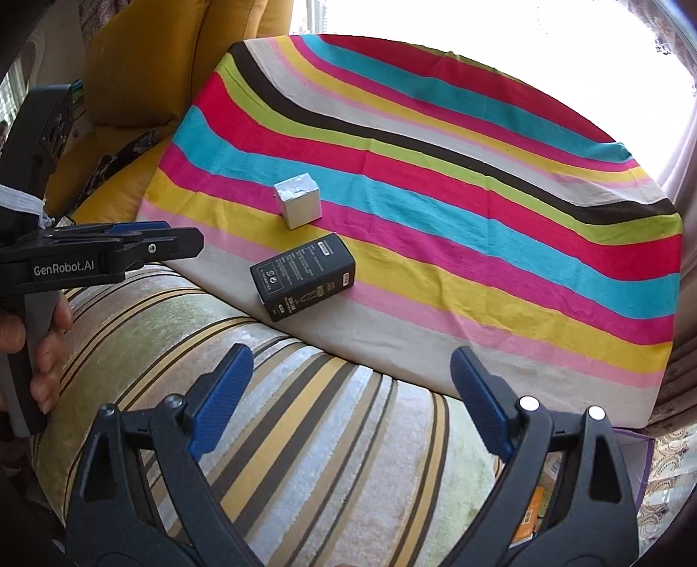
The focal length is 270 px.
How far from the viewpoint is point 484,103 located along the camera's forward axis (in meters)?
0.439

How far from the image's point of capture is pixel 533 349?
0.701ft

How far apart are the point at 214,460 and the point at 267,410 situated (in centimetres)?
4.2

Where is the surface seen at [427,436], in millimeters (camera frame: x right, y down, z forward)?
(45, 99, 135)

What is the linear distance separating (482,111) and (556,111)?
186 mm

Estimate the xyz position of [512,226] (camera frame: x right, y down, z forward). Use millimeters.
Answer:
(208, -58, 304)

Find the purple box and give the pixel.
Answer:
(637, 462)

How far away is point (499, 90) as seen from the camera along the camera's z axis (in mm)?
413

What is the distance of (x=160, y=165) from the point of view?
28.6cm

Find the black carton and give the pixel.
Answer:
(304, 276)

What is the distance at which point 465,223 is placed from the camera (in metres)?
0.298

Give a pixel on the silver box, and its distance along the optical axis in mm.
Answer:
(299, 206), 258 mm

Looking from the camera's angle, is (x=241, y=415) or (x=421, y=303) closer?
(x=241, y=415)

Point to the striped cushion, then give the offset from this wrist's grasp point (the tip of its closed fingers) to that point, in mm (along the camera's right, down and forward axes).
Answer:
(305, 428), offset (-26, 46, -7)

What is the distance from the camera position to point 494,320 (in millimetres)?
230

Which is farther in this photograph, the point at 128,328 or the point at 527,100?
the point at 527,100

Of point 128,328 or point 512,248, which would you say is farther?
point 512,248

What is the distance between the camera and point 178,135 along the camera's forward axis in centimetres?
28.8

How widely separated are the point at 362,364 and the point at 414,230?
0.154m

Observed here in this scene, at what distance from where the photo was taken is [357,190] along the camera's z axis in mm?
316

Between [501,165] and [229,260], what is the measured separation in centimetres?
44.5
